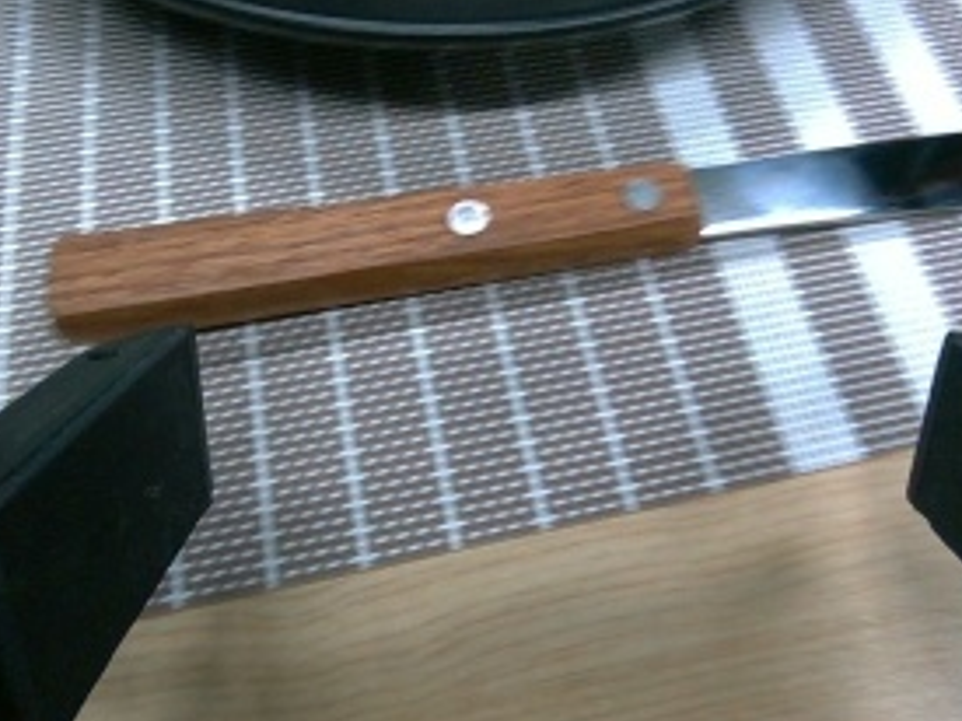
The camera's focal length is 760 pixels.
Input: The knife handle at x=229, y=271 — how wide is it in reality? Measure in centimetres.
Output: I'd estimate 1.5 cm.
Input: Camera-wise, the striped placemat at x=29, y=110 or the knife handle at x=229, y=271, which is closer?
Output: Closer: the knife handle
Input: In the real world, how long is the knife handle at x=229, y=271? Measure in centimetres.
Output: It's about 9.6 cm long.
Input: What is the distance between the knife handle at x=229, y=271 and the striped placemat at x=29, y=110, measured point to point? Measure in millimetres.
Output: It comes to 62 mm.
